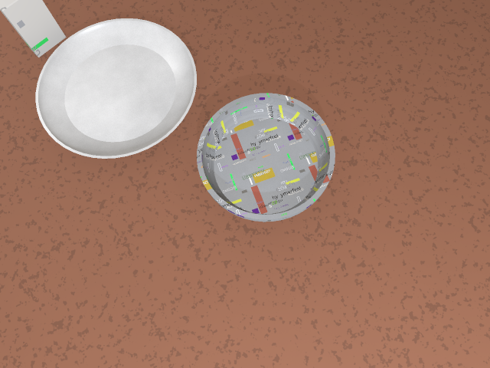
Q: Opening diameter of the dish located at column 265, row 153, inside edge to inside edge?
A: 0.10 m
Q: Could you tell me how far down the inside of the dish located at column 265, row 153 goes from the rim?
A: 0.02 m
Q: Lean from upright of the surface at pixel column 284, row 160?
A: 90 degrees
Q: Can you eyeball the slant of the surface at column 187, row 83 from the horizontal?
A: 32 degrees
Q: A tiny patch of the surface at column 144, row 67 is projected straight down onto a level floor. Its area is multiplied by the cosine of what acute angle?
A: 0 degrees
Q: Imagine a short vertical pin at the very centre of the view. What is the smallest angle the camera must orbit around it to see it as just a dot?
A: 21 degrees
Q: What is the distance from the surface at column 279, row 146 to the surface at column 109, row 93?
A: 0.16 m
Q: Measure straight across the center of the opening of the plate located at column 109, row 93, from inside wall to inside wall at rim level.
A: 0.14 m
